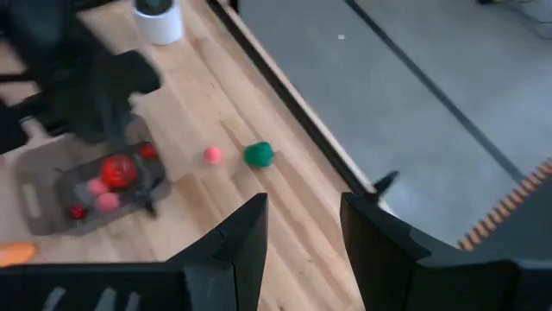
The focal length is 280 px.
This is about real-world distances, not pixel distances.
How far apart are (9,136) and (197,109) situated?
32.8 cm

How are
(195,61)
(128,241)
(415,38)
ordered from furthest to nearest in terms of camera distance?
(415,38) > (195,61) > (128,241)

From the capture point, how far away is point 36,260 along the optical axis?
435mm

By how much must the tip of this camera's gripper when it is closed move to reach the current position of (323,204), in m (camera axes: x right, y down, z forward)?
(0.067, 0.071, 0.422)

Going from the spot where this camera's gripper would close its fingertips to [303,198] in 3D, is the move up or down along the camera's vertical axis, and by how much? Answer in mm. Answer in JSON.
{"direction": "down", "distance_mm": 60}

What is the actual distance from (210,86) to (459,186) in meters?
1.539

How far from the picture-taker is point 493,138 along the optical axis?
5.699ft

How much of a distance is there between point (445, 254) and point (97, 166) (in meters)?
0.576

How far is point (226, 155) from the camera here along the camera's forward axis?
0.546 metres

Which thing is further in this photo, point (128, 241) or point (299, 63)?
point (299, 63)

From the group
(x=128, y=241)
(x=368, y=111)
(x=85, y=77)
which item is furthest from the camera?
(x=368, y=111)

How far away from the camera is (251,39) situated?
2.155 ft

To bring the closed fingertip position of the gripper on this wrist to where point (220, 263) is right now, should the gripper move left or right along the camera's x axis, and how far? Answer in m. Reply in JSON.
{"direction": "left", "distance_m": 0.023}

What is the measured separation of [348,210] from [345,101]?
1.698 metres

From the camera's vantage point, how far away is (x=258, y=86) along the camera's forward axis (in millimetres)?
618

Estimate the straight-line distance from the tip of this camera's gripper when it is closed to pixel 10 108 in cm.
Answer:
32.6

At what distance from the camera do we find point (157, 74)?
356 mm

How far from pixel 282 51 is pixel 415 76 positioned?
90.1cm

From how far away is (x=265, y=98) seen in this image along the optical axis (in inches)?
23.91

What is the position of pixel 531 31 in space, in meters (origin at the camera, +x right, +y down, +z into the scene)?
(1.973, -0.989, 2.199)

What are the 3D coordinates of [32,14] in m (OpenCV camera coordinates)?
(-0.178, -0.101, 0.198)

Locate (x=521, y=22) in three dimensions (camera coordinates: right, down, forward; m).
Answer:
(1.917, -1.072, 2.228)

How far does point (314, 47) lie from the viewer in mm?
1863

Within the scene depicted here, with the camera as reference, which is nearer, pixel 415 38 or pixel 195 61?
pixel 195 61

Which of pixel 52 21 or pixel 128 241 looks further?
pixel 128 241

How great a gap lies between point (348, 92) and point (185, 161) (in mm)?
1413

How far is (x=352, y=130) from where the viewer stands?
1634 mm
